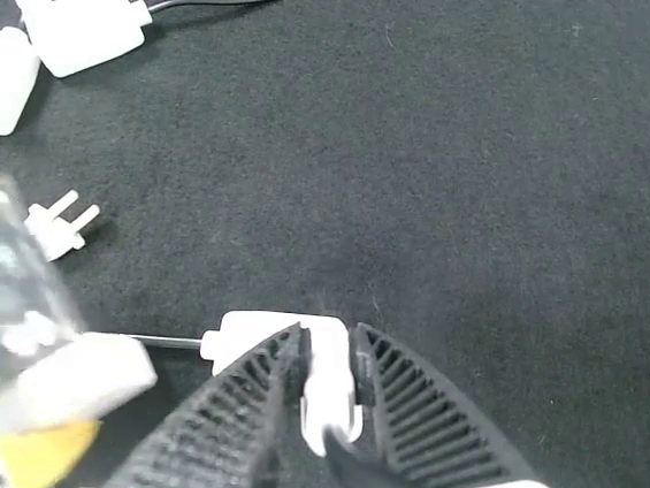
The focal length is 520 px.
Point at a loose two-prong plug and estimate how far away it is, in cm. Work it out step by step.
Location: (58, 225)
Endpoints: (56, 201), (77, 248)
Span in pixels = sqrt((77 - 56)**2 + (248 - 201)**2) = 51 px
Physical span ~ 2.1 cm
Distance from the camera = focal length * physical span / span in pixels = 520 * 2.1 / 51 = 21.4 cm
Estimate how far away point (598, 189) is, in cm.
24.0
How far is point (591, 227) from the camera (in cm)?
23.4
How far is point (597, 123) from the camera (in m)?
0.252
